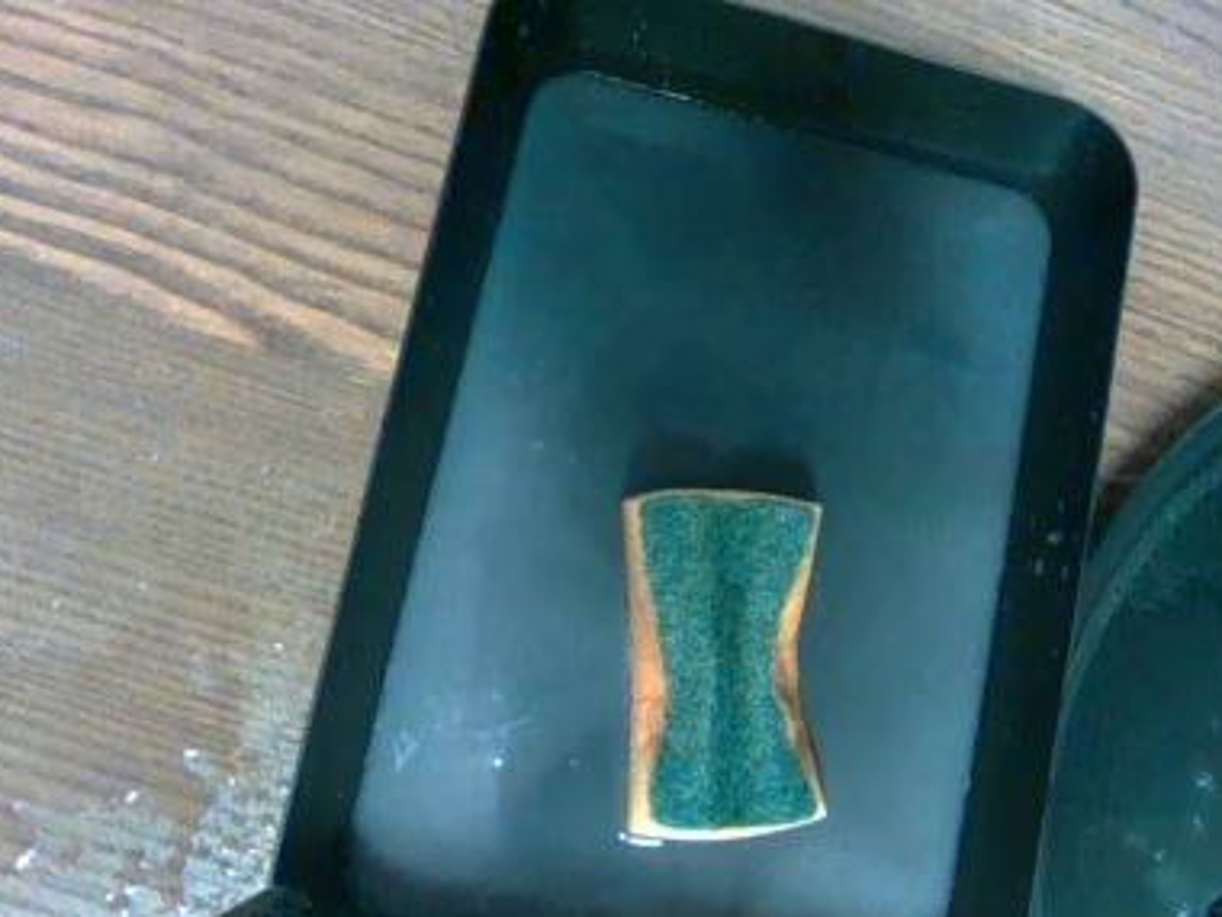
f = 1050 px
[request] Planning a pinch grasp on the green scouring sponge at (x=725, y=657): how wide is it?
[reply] approximately 4.6 centimetres
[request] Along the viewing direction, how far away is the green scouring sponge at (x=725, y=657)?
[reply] approximately 27.7 centimetres
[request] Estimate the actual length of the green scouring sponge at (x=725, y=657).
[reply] approximately 9.3 centimetres
